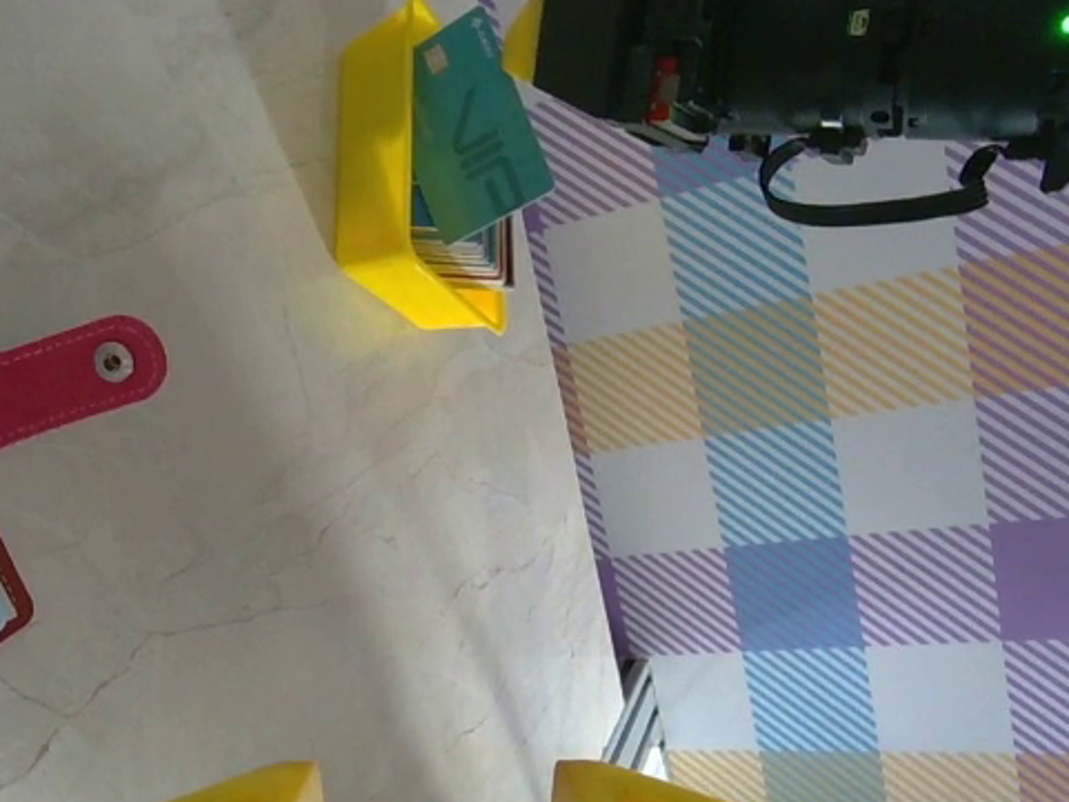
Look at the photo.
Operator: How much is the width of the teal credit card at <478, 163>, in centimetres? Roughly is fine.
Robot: 5 cm
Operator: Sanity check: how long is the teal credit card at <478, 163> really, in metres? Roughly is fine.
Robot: 0.08 m
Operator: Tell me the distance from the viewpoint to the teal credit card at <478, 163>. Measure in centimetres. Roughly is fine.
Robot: 36 cm
